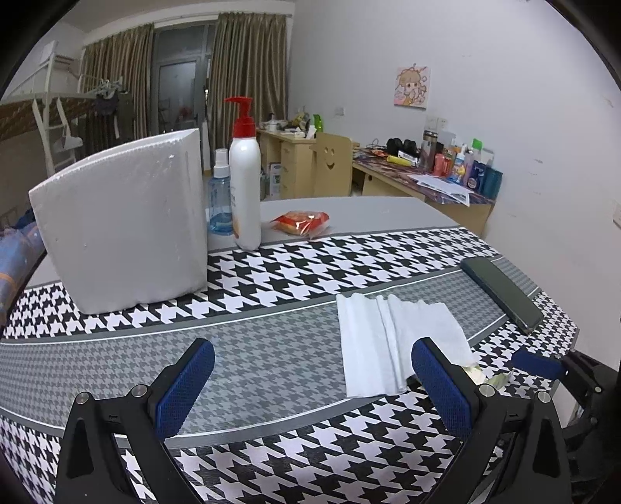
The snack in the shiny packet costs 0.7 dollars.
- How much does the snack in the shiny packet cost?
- The snack costs 0.7 dollars.
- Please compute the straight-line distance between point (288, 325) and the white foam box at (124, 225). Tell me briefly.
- Around 177 millimeters.
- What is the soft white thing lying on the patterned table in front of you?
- It is a white cloth.
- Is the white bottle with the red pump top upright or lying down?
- Standing upright
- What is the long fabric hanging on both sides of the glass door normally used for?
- Curtains are normally used to block light and give privacy.
